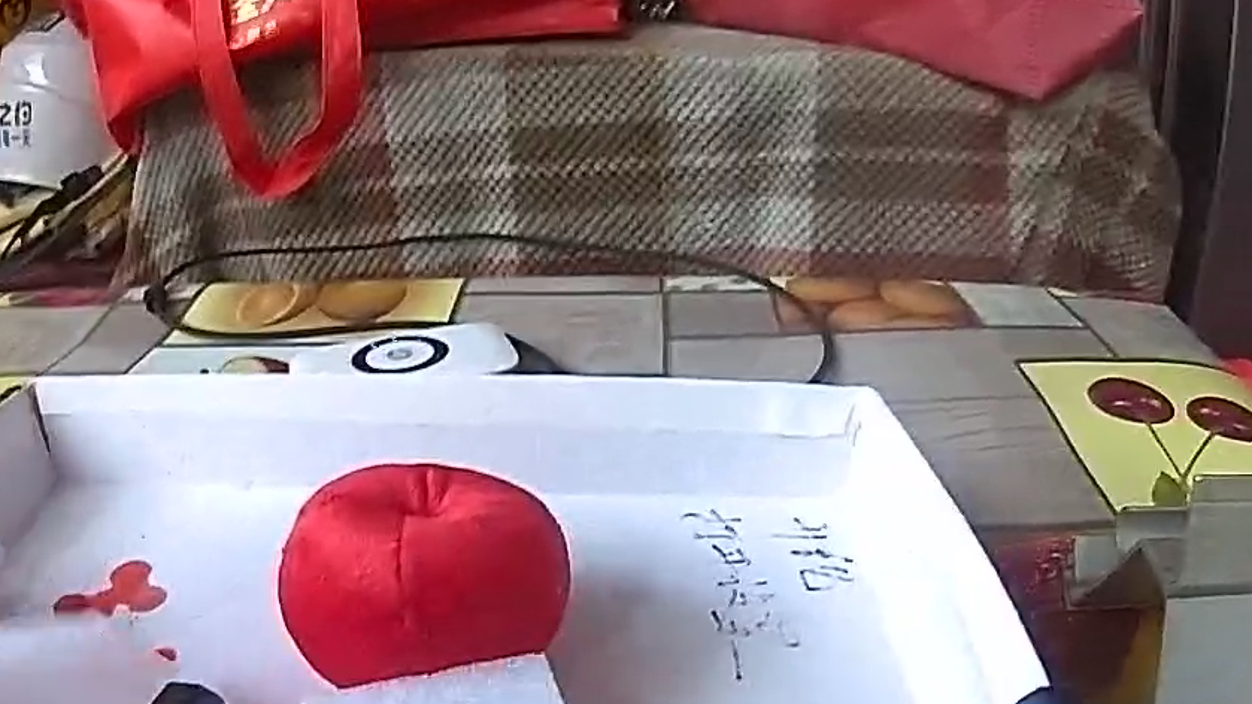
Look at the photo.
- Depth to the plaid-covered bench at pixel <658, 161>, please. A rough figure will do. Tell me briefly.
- 56 centimeters, roughly.
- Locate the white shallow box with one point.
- <905, 460>
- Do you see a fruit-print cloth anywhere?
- yes
